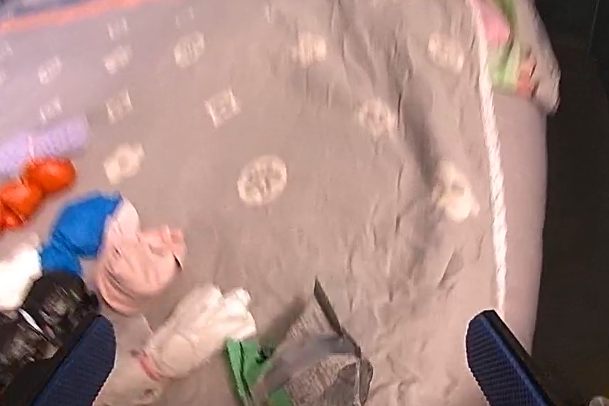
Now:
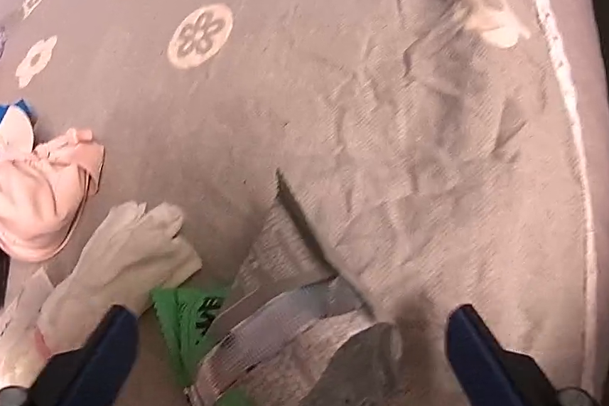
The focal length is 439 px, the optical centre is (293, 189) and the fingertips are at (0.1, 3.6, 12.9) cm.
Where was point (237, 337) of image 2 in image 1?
[284, 362]
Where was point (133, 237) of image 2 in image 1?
[220, 304]
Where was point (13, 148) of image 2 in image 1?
[124, 233]
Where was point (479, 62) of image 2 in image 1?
[440, 228]
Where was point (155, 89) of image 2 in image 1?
[228, 213]
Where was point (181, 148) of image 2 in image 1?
[246, 255]
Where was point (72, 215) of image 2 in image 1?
[166, 285]
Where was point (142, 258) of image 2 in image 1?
[221, 317]
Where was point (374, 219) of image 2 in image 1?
[365, 313]
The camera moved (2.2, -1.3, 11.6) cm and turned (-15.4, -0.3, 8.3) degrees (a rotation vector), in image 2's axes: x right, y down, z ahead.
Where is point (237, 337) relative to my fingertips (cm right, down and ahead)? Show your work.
Same point in image 1: (284, 362)
Lens distortion: small
With the camera's turn undone = (284, 362) rotated by (15.4, 0.3, -8.3) degrees = (302, 236)
Shift in y = 236 − 337 = -101 px
Pixels from centre = 236 − 189 = 47 px
Depth = (focal length × move down − pixels from centre × move ahead) ÷ shift = (439 × (-1.3) − 47 × 11.6) ÷ (-101) = (-570.7 − 545.2) ÷ (-101) = -1115.9 ÷ (-101) = 11.0 cm
Right of the camera ≈ -1.5 cm
Down from the camera ≈ 3.9 cm
Offset = (right, down, depth) − fingertips = (-1.5, 3.9, 11.0) − (0.1, 3.6, 12.9) = (-1.6, 0.3, -1.9) cm
Between the fingers? yes
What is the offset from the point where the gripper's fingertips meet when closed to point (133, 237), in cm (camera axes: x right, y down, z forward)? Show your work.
Same point in image 1: (220, 304)
Lens distortion: small
With the camera's turn undone = (220, 304) rotated by (15.4, 0.3, -8.3) degrees = (233, 193)
Shift in x = 233 − 133 = 100 px
Pixels from centre = 233 − 293 = -60 px
Depth = (focal length × move right − pixels from centre × move ahead) ÷ shift = (439 × 2.2 − (-60) × 11.6) ÷ 100 = (965.8 − (-696)) ÷ 100 = 1661.8 ÷ 100 = 16.6 cm
Right of the camera ≈ -6.4 cm
Down from the camera ≈ 1.9 cm
Offset = (right, down, depth) − fingertips = (-6.4, 1.9, 16.6) − (0.1, 3.6, 12.9) = (-6.5, -1.7, 3.7) cm
Between the fingers? no
